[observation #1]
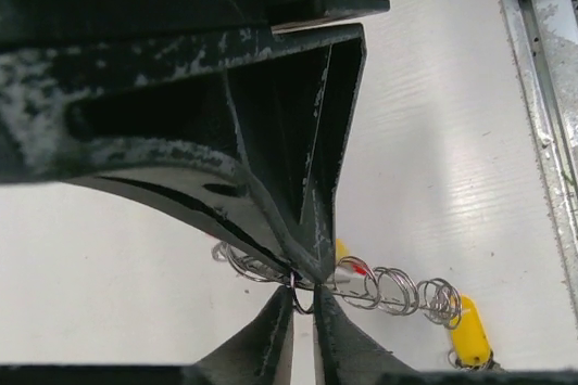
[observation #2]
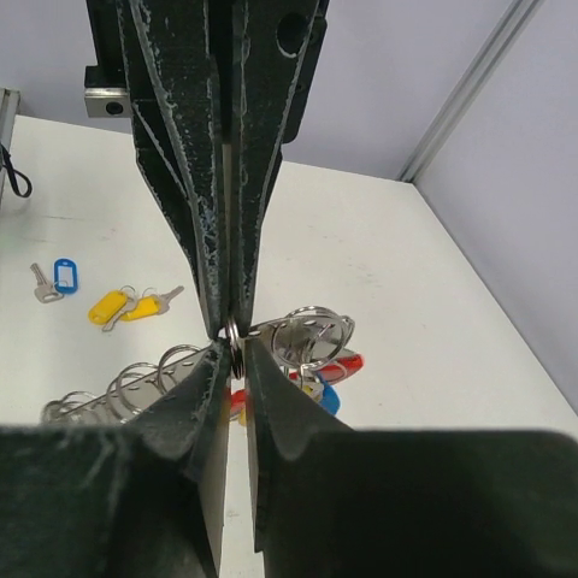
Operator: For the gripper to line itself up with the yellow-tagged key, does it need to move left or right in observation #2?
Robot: left
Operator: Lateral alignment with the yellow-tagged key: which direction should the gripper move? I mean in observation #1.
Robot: right
